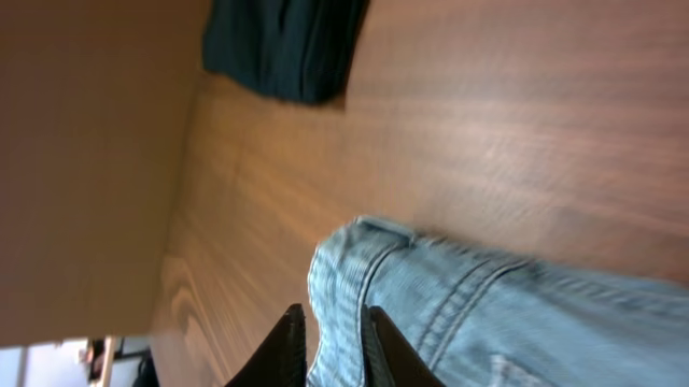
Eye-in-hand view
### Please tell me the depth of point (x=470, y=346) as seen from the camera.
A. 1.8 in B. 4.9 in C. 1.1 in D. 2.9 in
B

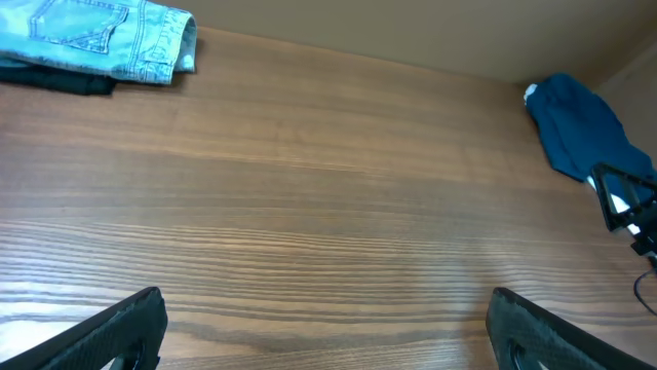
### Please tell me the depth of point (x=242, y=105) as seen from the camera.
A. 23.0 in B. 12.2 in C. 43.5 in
A

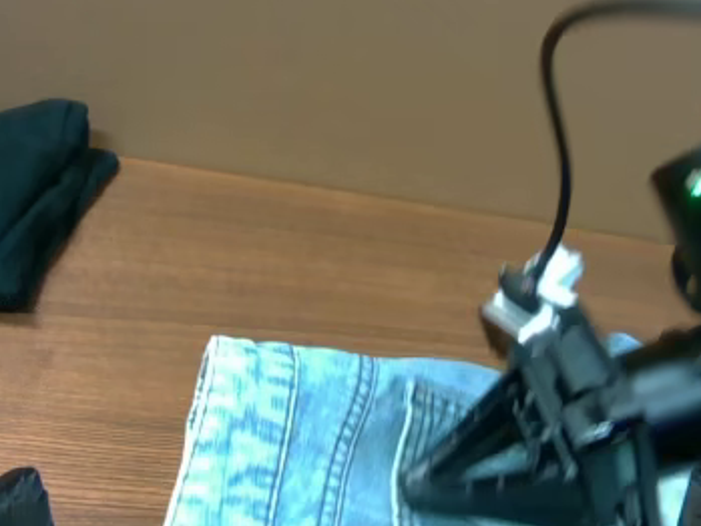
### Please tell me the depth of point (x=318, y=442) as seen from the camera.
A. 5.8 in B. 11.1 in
B

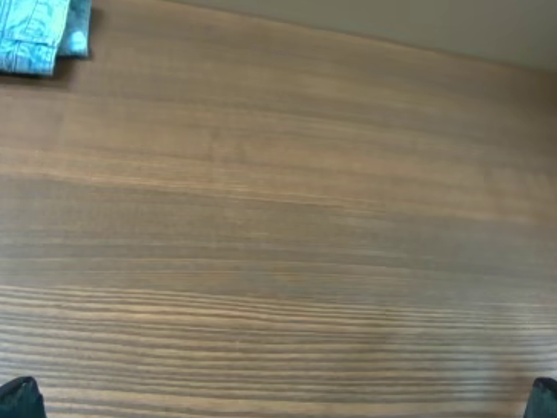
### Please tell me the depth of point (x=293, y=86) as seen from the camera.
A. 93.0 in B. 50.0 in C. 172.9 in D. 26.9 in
D

